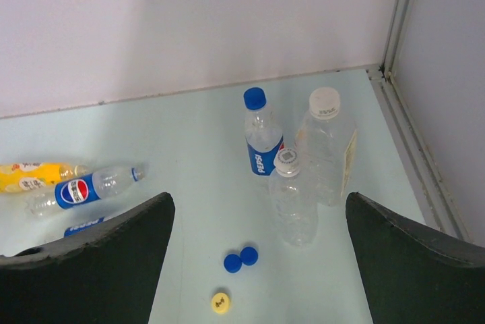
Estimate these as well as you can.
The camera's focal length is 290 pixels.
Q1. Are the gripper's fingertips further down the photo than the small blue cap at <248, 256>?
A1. no

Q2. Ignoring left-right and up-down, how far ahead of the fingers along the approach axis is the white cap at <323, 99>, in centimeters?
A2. 21.8 cm

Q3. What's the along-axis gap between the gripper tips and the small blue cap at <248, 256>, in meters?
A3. 0.109 m

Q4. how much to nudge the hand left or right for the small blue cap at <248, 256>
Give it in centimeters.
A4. 1.9 cm to the left

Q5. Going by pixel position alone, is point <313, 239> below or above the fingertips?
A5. below

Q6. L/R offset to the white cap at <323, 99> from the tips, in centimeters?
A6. 8.3 cm to the right

